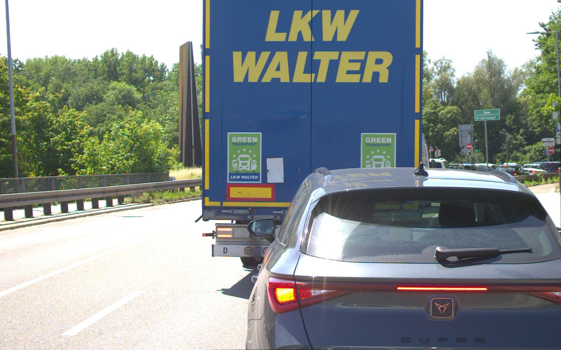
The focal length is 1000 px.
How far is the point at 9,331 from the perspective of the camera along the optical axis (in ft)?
28.9

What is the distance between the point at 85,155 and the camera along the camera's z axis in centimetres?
4413

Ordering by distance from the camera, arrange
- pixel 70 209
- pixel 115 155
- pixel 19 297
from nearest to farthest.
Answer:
pixel 19 297 < pixel 70 209 < pixel 115 155

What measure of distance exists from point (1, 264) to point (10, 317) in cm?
520

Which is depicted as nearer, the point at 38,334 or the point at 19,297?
the point at 38,334

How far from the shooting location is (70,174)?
41858mm

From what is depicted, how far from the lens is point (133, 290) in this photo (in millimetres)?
11686

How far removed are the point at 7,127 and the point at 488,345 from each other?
3048 centimetres

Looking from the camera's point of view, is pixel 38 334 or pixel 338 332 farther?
pixel 38 334

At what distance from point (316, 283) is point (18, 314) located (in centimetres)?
629

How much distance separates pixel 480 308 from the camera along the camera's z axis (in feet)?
13.7

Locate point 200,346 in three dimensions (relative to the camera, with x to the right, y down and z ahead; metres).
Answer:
(-0.64, 1.41, 8.13)

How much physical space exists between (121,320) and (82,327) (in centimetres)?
44

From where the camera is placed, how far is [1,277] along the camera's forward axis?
13050 mm

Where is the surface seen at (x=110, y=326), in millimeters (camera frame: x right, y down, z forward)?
(-1550, 1427, 9236)

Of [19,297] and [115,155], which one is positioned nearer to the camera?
[19,297]

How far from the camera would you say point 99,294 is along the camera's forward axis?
37.4 feet

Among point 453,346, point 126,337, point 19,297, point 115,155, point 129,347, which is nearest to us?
point 453,346

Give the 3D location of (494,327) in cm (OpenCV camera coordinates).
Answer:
(90, 64, 416)

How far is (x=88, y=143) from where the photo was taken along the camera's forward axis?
1811 inches

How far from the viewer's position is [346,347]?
4.18 metres

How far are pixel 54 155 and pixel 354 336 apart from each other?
44146 millimetres

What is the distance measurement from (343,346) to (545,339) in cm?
84
